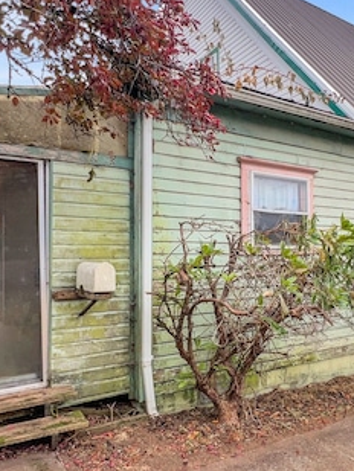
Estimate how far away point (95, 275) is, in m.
3.600
